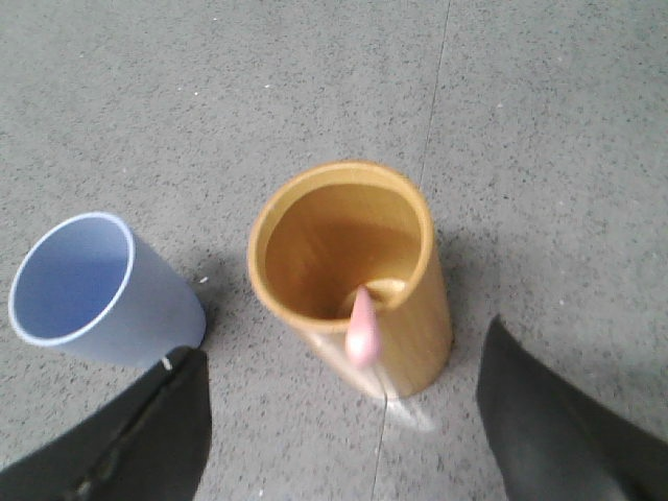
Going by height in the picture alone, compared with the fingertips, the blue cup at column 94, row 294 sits higher.
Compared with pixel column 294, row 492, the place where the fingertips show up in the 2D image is higher.
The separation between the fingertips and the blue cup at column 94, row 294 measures 11 in.
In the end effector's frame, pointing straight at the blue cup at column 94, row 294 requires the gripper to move down.
